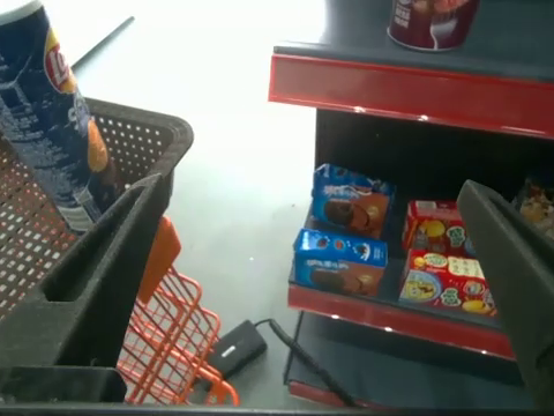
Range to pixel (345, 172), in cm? around 65.5 centimetres
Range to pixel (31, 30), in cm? around 22.5 centimetres
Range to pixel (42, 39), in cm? around 23.4 centimetres
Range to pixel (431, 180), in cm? around 68.1 centimetres
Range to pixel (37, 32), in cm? around 23.0 centimetres
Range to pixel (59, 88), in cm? around 25.8 centimetres
